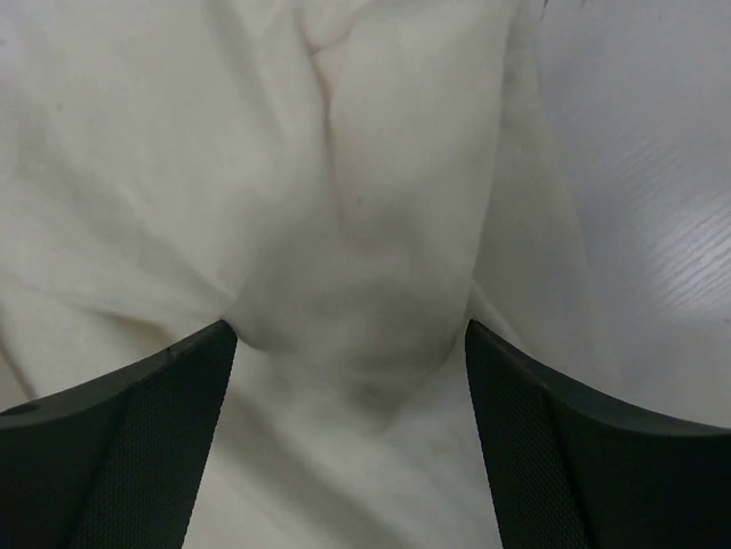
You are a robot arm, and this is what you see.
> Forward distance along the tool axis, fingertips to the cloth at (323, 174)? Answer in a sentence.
Along the gripper's pointing direction, the cloth at (323, 174) lies ahead of the fingertips by 4.7 centimeters.
